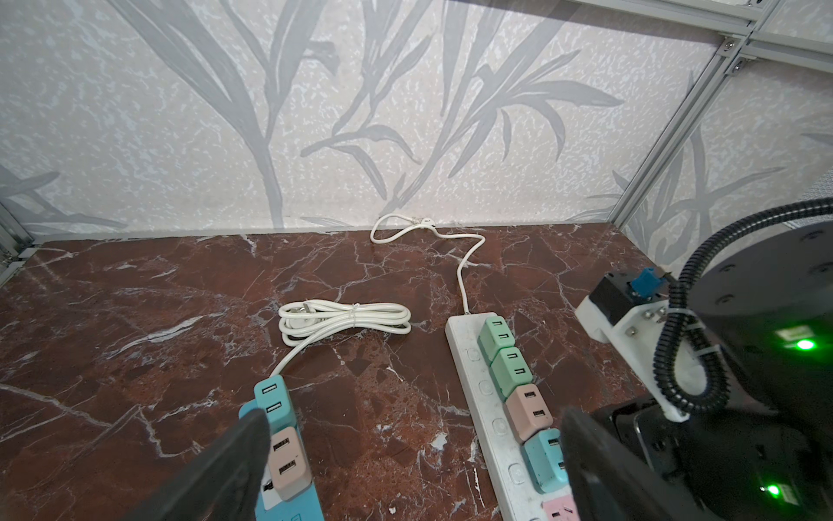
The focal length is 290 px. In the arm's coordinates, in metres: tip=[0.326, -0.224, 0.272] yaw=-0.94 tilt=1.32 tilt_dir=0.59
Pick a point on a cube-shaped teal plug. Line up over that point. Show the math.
Cube-shaped teal plug: at (542, 447)
Where the gripper would land: below the image
Gap right in the image: about 0.154 m
Gap up in the image: about 0.060 m
Image right, in the arm's axes = (cos(yaw), sin(yaw)) = (cos(-0.94), sin(-0.94)) = (0.590, -0.808)
Image up, in the arm's axes = (-sin(yaw), cos(yaw)) = (0.808, 0.590)
Move = gap right * image right + gap up * image up = 0.154 * (0.590, -0.808) + 0.060 * (0.808, 0.590) = (0.139, -0.089) m
Target = tip + move = (0.326, -0.224) + (0.139, -0.089) = (0.465, -0.313) m
Length of the move = sqrt(0.139^2 + (-0.089)^2) = 0.165 m
Lined up already (within 0.02 m)? 0.165 >= 0.02, so no
